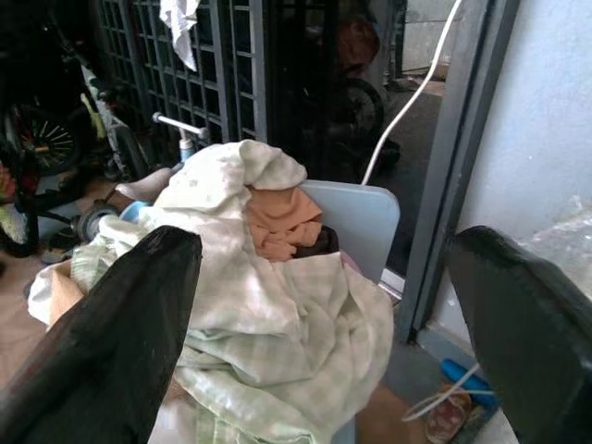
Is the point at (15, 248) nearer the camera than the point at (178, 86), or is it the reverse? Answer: point at (15, 248)
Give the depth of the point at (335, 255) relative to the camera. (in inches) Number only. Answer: 15.3
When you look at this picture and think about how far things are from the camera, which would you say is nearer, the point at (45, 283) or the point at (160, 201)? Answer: point at (45, 283)
